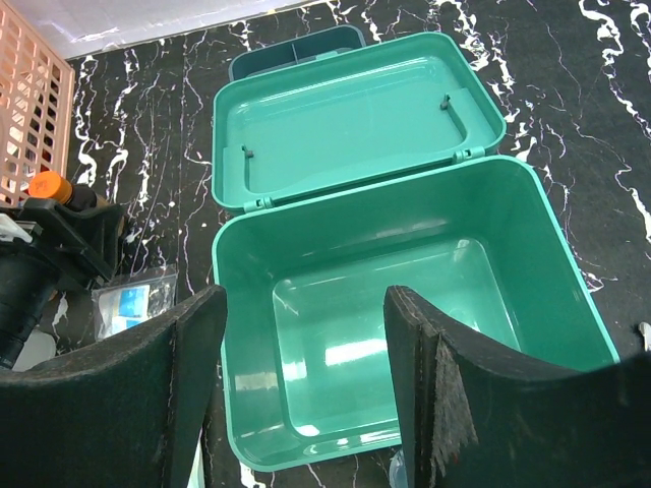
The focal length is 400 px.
Prompt: Is the orange cap at 46,185 less than 9.3 in away from the gripper tips or not? Reply YES or NO.
Response: NO

